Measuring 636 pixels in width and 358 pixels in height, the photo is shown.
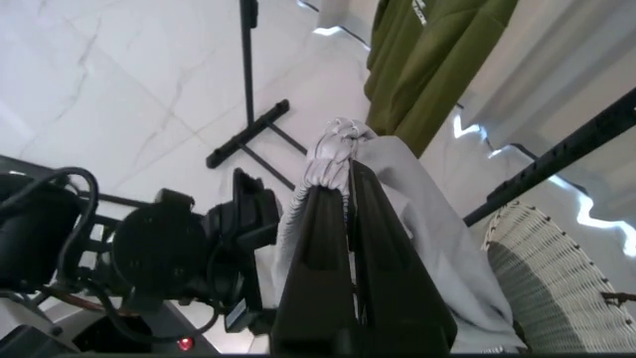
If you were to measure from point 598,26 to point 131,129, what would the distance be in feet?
4.958

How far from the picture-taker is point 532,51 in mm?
1068

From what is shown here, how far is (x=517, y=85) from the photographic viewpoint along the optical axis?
1.159m

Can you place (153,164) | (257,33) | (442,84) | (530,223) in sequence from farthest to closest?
(257,33), (153,164), (530,223), (442,84)

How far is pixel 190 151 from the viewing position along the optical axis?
112.3 cm

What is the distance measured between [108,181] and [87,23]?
80.1 cm

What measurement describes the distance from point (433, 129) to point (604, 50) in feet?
2.799

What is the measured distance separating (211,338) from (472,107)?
124.5 cm

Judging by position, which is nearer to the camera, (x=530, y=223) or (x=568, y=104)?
(x=530, y=223)

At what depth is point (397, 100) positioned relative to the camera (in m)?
0.519

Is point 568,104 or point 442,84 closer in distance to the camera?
point 442,84

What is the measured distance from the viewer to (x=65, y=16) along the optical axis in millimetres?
1346

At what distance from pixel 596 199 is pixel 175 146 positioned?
1.615 m

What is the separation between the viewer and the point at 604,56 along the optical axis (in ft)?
3.119

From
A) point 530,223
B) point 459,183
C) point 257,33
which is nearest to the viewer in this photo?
point 530,223

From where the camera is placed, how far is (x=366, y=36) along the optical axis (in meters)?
1.525

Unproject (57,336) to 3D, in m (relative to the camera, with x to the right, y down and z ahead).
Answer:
(-0.356, 0.218, 0.437)

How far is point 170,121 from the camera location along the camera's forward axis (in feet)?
3.840

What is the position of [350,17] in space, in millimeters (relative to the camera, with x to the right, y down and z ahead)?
(164, -762, 1519)

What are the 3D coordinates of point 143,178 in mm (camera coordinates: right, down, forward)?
(-561, 0, 1047)

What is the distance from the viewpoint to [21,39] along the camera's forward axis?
4.103 ft

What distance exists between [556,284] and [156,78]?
143.6 centimetres

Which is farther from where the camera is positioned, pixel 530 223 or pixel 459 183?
pixel 459 183
